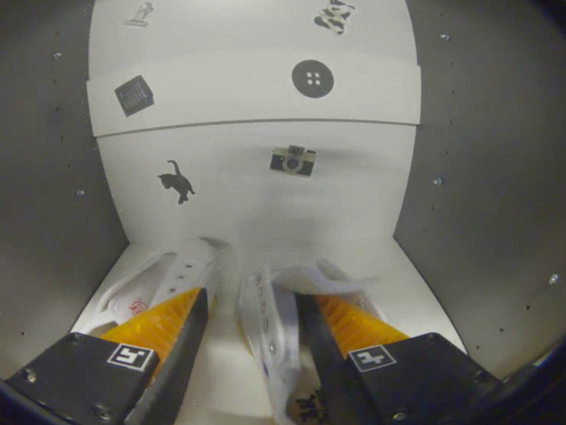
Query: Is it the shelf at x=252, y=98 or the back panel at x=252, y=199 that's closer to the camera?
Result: The shelf
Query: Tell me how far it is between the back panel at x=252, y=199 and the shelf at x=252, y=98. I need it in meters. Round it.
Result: 0.11 m
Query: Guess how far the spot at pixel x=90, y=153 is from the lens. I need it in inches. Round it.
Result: 7 in
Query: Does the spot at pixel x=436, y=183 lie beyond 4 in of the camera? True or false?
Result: True
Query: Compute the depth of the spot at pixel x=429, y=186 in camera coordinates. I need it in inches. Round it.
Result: 8 in
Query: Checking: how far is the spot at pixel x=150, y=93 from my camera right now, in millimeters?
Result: 179 mm
